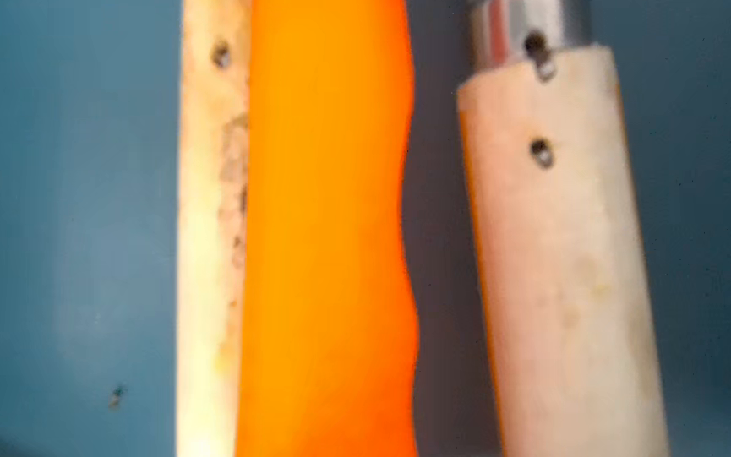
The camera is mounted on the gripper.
Q1. Please compute the straight-line distance between the surface at (20, 400) and the surface at (64, 358).
A1. The real-world distance between the surface at (20, 400) and the surface at (64, 358) is approximately 0.7in.

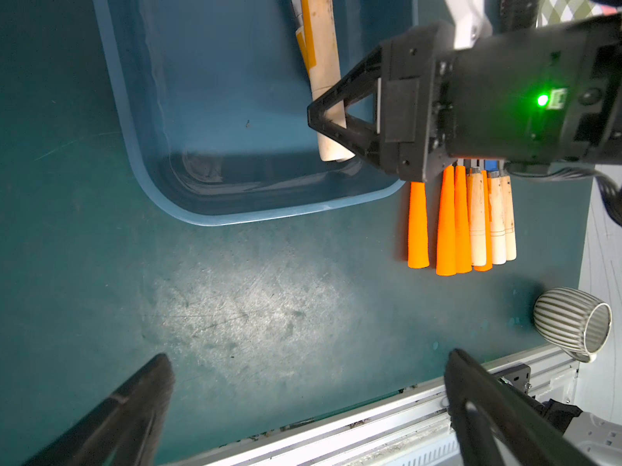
Q2. Please compute the straight-line distance between the surface at (381, 248) and the surface at (610, 398).
A2. The real-world distance between the surface at (381, 248) and the surface at (610, 398) is approximately 26.2in.

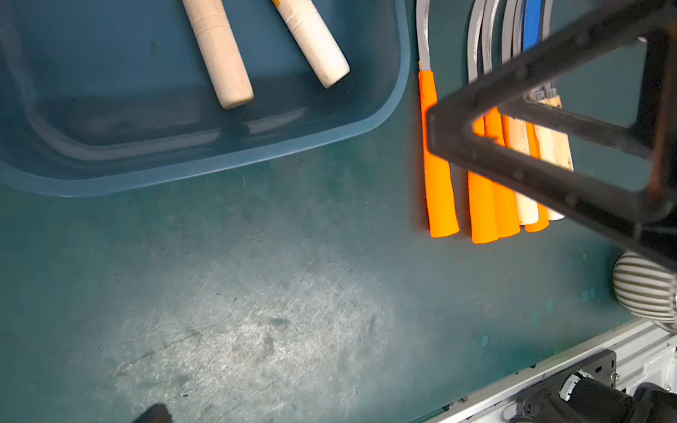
Q3. Please compute the straight-line distance between the surface at (402, 203) and the surface at (421, 418).
A3. The real-world distance between the surface at (402, 203) and the surface at (421, 418) is approximately 8.5in.

